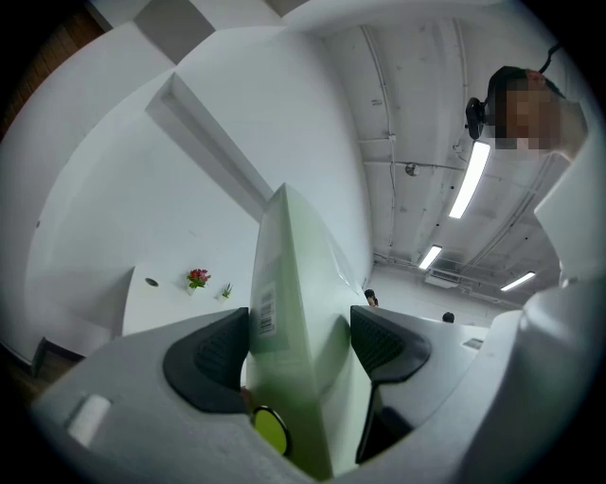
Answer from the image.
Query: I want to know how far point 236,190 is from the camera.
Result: Around 78.6 cm.
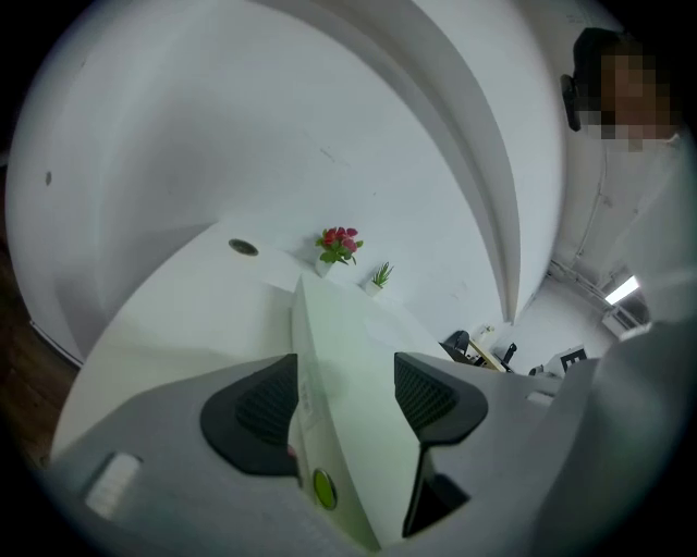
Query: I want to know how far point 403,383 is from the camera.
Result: Around 8.3 cm.
